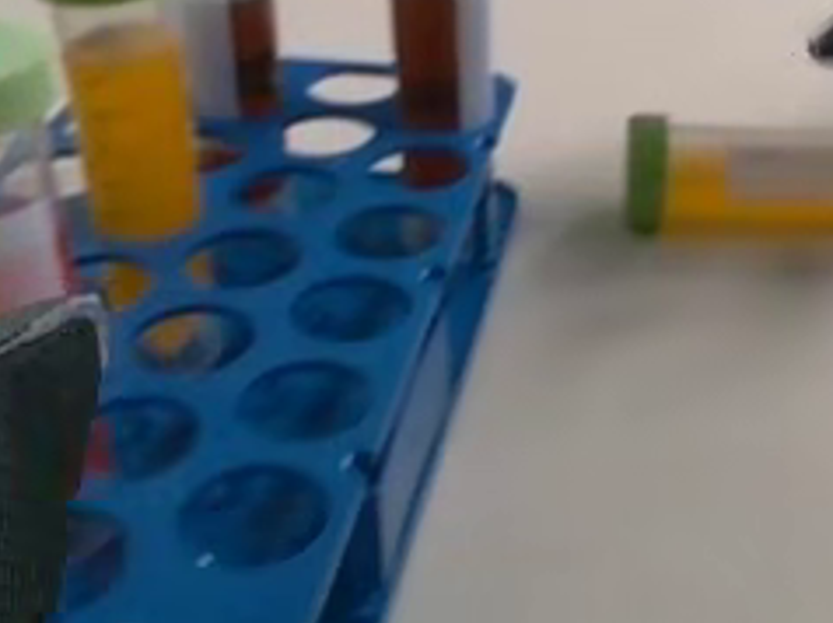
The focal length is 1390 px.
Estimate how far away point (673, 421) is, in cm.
33.9
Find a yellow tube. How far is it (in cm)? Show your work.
Position in the image: (806, 173)
Opposite edges: (808, 236), (811, 138)
Size in pixels = √((811 − 808)² + (236 − 138)²) = 98 px
Physical size ≈ 2.9 cm
Distance = focal length × physical size / size in pixels = 1390 × 2.9 / 98 = 41.1 cm
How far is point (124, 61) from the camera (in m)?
0.315
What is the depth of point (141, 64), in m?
0.318
